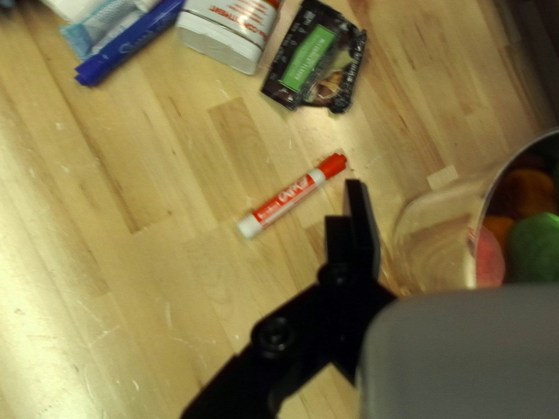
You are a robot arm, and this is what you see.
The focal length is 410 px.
1. How much farther from the camera is the point at (82, 263) than the point at (437, 376)? [centimeters] No need to be exact.
Roughly 30 cm.
2. Can you tell how much farther the camera is from the point at (510, 64) than from the point at (110, 287)? [centimeters] No need to be exact.
The point at (510, 64) is 7 cm farther back.
3. Check whether the distance from the camera to the point at (74, 96) is below 60 cm.
Yes
4. Now find how far the point at (510, 64) is from the point at (110, 287). [centimeters] No need to be exact.
Approximately 46 cm.
5. Give me the depth of the point at (72, 78). [centimeters] No need to be exact.
Estimated at 36 cm.
6. How far is the point at (496, 270) to the point at (74, 96)? [centimeters] No need to be exact.
That's roughly 38 cm.
7. Give the depth of the point at (496, 270) relative to the camera. [centimeters] No need to be exact.
32 cm or so.
